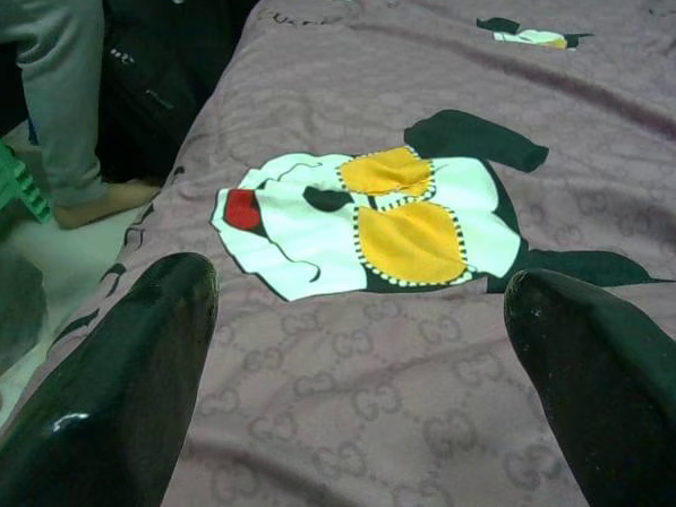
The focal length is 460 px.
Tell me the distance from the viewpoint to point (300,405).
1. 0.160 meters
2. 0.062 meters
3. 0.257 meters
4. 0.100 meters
1

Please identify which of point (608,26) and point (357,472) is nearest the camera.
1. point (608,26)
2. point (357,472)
2

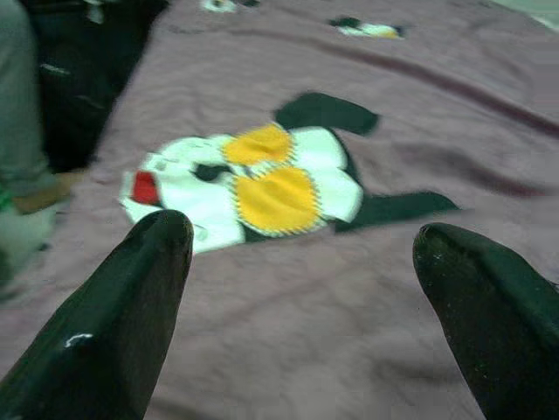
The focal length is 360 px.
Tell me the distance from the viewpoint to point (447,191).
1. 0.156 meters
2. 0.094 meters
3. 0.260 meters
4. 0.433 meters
3

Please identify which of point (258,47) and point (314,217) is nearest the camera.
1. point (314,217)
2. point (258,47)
1

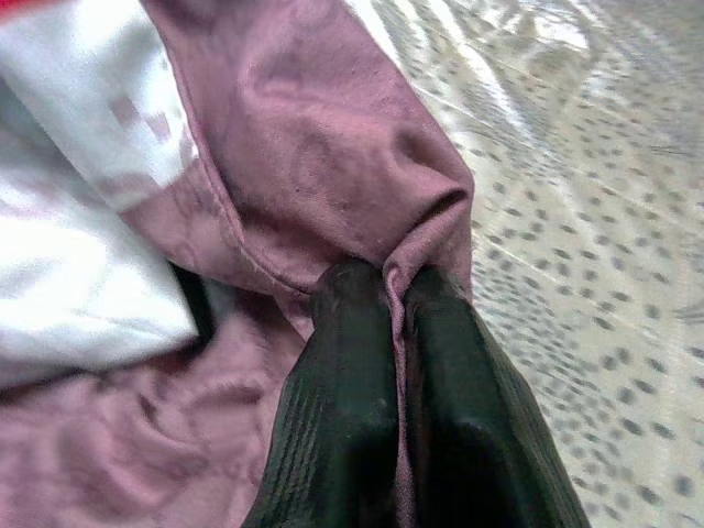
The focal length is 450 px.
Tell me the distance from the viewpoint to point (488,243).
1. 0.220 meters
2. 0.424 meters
1

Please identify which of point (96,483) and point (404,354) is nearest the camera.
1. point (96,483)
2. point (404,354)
2

